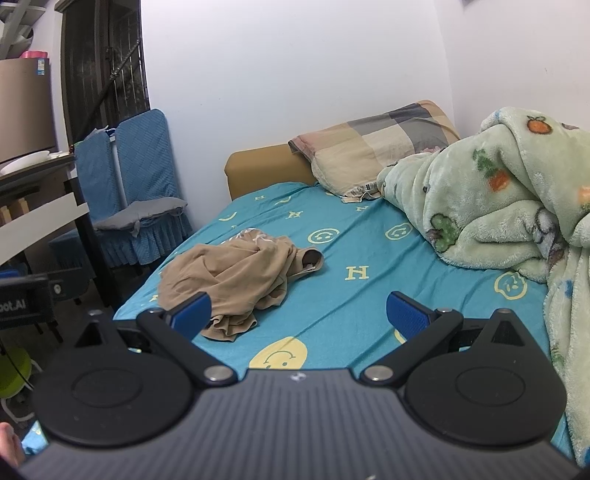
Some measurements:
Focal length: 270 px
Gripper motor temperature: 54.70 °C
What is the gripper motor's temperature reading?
54.70 °C

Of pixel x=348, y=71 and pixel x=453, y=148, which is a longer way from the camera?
Pixel x=348, y=71

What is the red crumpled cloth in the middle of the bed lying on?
The cloth is brown, and it's on a blue-green sheet.

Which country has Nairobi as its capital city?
Kenya

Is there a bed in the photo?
Yes, a bed fills much of the scene.

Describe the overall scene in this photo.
This is a bedroom with white walls, seen from behind a dark gripper with two jaws. A bed holds a crumpled brown cloth, a pillow and a thick, fluffy blanket. Covered chairs and part of a table stand to the left.

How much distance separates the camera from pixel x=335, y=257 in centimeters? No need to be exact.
About 52 cm

